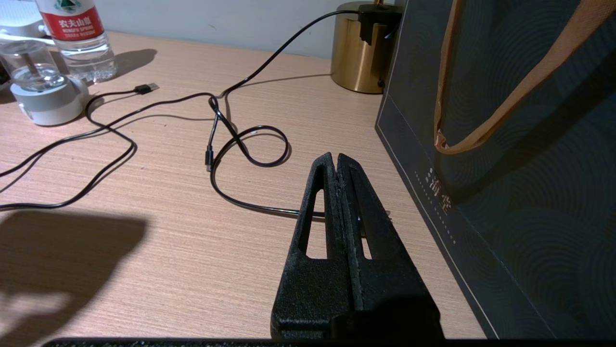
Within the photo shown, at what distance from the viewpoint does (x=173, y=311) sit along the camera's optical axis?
0.24 meters

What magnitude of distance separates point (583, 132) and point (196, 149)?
351 mm

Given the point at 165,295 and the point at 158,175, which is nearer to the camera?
the point at 165,295

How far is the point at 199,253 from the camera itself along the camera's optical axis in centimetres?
27.4

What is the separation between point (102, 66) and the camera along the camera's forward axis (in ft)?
1.51

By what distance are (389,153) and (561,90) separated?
22.5 centimetres

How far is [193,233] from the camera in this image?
28.8 centimetres

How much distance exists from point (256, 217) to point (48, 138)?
0.28m

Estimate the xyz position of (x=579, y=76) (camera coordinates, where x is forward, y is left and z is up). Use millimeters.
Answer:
(154, -136, 49)

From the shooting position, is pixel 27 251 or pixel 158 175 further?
pixel 158 175

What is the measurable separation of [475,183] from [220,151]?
27.0cm

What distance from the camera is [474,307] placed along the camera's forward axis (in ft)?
0.82

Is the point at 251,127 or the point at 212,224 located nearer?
the point at 212,224

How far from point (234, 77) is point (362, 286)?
19.42 inches

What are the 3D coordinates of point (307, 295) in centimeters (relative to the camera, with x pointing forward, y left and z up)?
(7.4, 0.0, -2.9)

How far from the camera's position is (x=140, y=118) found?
412 millimetres

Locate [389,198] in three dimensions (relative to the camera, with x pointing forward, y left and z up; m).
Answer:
(0.339, -0.088, -0.027)

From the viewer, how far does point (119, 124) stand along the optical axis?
0.40 meters

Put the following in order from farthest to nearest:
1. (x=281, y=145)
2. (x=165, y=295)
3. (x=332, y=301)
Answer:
1. (x=281, y=145)
2. (x=165, y=295)
3. (x=332, y=301)

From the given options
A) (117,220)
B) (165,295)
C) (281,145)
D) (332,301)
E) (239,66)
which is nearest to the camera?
(332,301)

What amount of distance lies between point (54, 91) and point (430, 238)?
45.8 centimetres

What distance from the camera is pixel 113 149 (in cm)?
36.4

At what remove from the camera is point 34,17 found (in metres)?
0.52
